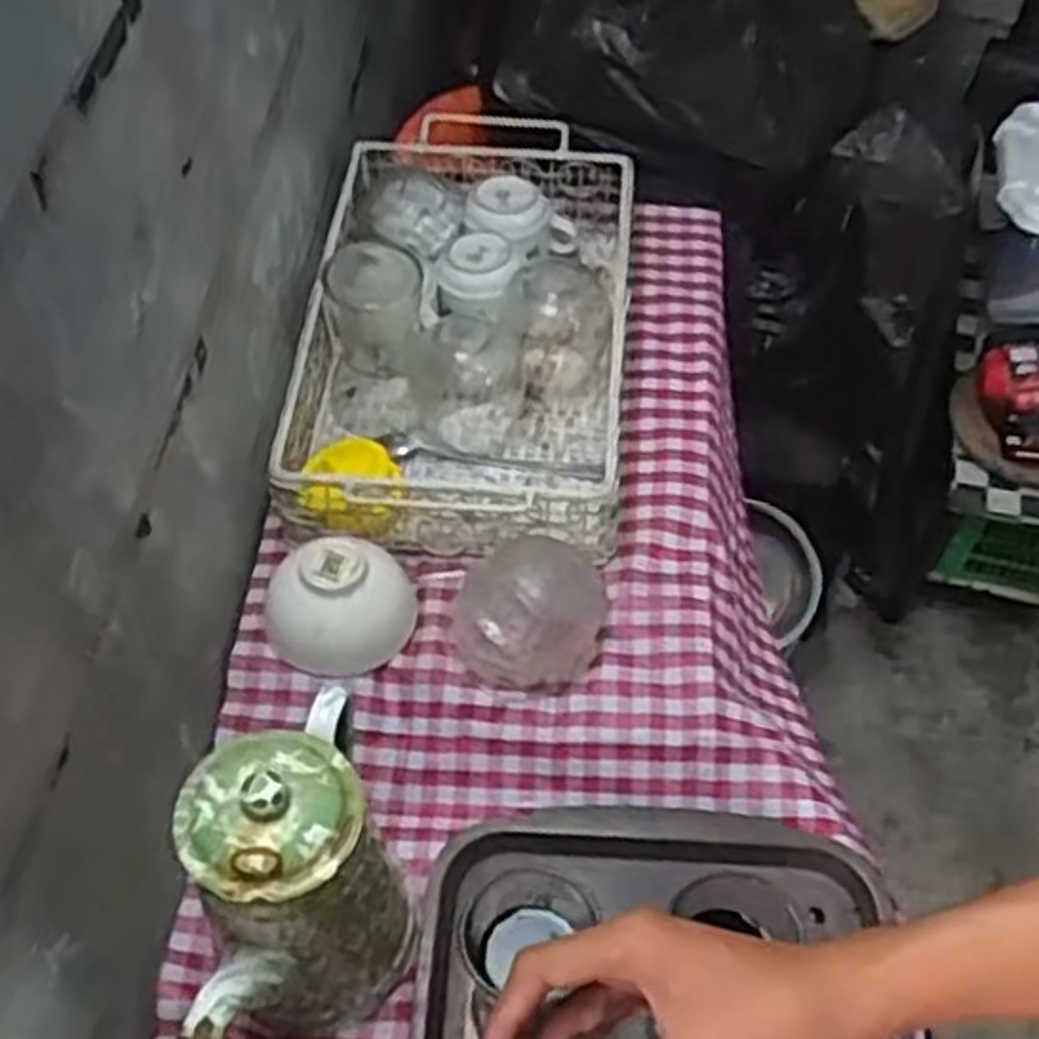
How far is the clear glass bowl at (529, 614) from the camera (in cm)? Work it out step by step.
Edges: (450, 614), (607, 614)
True span ≈ 11.4 cm
Span in pixels = 607 - 450 = 157 px
Focal length ≈ 1140 px
Depth = focal length * true span / span in pixels = 1140 * 11.4 / 157 = 82.8 cm
